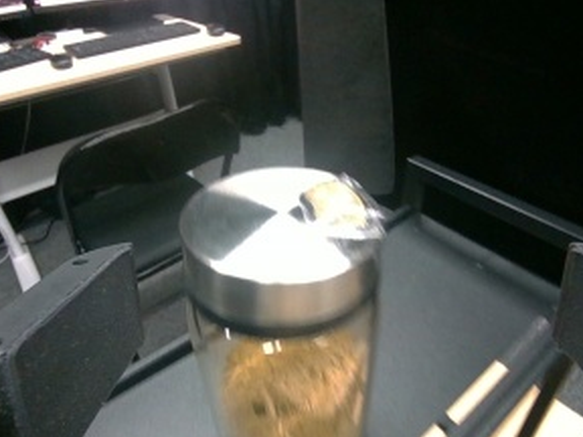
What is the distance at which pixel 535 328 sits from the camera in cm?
21.5

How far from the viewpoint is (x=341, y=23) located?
4.092 ft

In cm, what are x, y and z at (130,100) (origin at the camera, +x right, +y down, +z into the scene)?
(-73.9, -54.5, 206.6)

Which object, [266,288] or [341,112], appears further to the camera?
[341,112]

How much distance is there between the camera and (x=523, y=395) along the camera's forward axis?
0.618ft

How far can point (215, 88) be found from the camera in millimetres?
2264

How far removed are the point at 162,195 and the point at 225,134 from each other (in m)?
0.27

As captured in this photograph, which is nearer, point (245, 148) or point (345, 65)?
point (345, 65)

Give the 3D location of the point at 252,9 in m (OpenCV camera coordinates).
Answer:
(-0.186, -0.999, 2.120)

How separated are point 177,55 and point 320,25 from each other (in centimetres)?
56.1

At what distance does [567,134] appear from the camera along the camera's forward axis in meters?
1.04

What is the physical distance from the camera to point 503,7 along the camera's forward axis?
105.1cm

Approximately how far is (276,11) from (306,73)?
3.398 feet

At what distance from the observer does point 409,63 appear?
133.7 centimetres

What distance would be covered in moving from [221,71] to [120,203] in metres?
1.26

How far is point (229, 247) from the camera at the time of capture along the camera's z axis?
0.12m

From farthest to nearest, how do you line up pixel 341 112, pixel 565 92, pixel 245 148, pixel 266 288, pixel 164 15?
pixel 245 148 > pixel 164 15 > pixel 341 112 > pixel 565 92 > pixel 266 288

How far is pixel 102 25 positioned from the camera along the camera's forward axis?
1.80m

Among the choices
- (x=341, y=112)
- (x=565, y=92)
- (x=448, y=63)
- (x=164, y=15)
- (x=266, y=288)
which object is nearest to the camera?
(x=266, y=288)

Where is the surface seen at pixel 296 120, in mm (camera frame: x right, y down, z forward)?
(33, -567, 2558)

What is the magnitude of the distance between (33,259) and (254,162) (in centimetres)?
102.5

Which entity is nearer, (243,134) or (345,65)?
(345,65)

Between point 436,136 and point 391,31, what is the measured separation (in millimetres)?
351
